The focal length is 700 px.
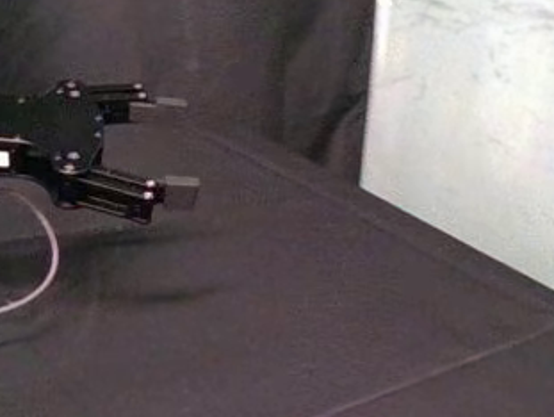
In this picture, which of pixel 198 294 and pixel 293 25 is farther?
pixel 293 25

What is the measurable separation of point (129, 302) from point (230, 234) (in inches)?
5.24

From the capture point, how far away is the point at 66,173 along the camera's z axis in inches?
14.44

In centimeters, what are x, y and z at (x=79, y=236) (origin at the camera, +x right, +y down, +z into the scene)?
(-15.0, 2.2, 53.8)

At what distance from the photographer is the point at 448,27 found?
0.950m

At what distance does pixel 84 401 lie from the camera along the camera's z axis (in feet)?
1.154

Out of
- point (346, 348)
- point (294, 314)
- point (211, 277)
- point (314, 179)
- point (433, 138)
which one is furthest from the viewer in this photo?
point (433, 138)

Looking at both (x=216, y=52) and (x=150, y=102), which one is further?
(x=216, y=52)

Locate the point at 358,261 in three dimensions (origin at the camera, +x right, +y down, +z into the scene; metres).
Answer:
(0.063, 0.041, 0.537)

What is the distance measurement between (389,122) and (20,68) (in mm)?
528

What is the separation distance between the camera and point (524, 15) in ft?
2.759

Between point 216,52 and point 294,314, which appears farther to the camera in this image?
point 216,52

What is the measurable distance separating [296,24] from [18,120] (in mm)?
634

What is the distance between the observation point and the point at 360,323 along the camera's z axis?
0.449 meters

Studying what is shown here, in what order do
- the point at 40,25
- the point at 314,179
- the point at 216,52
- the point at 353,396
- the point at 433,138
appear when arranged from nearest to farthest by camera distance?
the point at 353,396, the point at 314,179, the point at 40,25, the point at 216,52, the point at 433,138

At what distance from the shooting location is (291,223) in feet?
1.954

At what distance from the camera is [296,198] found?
25.66 inches

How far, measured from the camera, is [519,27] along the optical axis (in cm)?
85.0

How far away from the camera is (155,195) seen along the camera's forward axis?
1.259 feet

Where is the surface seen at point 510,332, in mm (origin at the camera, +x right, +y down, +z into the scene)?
(153, 81, 451)

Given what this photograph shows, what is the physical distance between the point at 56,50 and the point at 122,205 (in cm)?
51.6

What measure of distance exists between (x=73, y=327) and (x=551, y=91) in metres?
0.626

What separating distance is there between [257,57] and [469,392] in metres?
0.654
